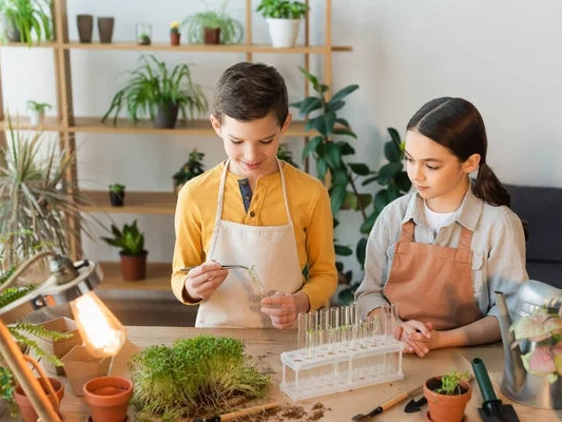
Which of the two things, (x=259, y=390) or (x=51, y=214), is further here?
(x=51, y=214)

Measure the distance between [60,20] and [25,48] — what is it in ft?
1.39

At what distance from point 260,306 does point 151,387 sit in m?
0.65

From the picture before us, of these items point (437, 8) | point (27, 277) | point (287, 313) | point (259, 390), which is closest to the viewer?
point (259, 390)

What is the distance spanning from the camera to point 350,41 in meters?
3.95

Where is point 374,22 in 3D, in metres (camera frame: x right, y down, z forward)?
(0.53, -1.06, 3.92)

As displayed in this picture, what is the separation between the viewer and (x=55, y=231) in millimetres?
3600

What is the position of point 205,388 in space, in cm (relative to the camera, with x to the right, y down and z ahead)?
(-17, 40, 155)

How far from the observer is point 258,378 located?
1.62 metres

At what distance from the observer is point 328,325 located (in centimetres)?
165

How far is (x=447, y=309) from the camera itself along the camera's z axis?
2.05 m

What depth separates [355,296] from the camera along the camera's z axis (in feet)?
6.95

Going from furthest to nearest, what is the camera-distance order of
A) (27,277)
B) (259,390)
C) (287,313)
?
(27,277) → (287,313) → (259,390)

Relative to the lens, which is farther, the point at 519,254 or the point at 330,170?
the point at 330,170

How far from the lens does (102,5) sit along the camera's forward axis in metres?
3.95

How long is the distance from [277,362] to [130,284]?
228 cm

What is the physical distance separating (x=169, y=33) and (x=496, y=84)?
1.88 metres

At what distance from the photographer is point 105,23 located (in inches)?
146

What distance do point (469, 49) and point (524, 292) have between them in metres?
2.64

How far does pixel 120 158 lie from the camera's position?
414 cm

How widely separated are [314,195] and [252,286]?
336mm

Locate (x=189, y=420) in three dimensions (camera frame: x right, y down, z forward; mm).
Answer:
(-194, 444, 1475)

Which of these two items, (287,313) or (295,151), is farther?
(295,151)
